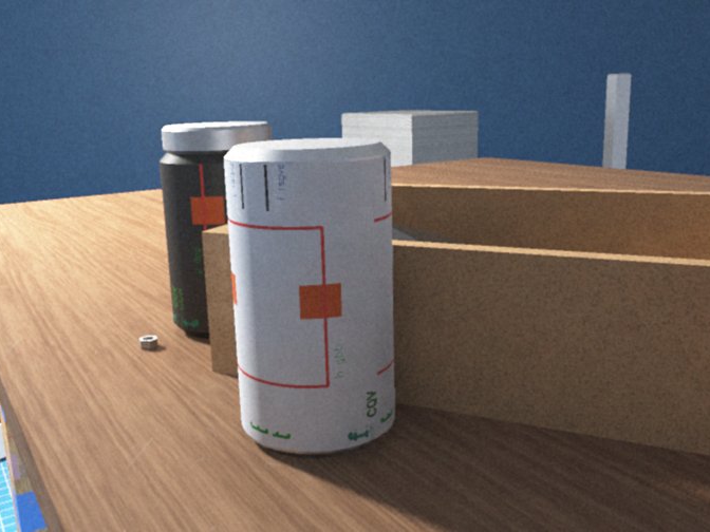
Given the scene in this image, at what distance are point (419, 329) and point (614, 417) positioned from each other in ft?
0.287

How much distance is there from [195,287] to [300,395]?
164mm

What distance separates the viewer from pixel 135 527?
24.7 cm

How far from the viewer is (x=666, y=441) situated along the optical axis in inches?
11.57

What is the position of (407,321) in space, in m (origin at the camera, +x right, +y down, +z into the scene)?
(0.023, 0.025, 0.330)

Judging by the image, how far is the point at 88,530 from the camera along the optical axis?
246 millimetres

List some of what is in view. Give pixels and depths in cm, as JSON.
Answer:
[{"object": "can", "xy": [313, 292], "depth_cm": 27.1}]

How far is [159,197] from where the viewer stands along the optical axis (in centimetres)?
105.2

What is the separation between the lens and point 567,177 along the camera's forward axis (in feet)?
3.735

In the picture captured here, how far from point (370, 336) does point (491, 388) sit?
0.069 metres

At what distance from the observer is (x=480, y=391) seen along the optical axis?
0.323 metres

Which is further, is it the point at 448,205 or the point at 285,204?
the point at 448,205

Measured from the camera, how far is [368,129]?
206.5 cm

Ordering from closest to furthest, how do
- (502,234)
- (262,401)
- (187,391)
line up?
(262,401), (187,391), (502,234)

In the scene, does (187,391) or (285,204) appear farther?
(187,391)

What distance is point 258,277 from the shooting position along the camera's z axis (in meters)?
0.276

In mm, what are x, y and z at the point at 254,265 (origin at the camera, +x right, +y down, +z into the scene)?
(-38, 0, 276)

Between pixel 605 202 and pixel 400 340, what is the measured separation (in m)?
0.204
